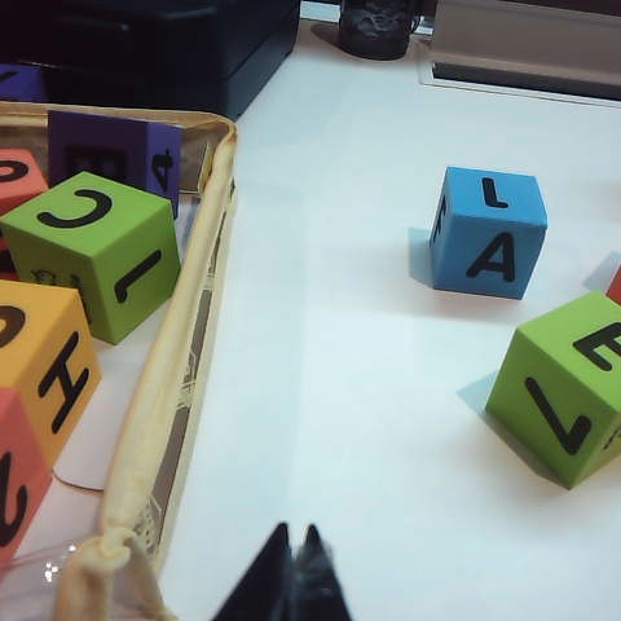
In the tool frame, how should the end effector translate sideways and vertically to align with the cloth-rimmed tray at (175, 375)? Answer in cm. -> You'd move 5.2cm left and 3.7cm down.
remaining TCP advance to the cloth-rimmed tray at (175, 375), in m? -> 0.099m forward.
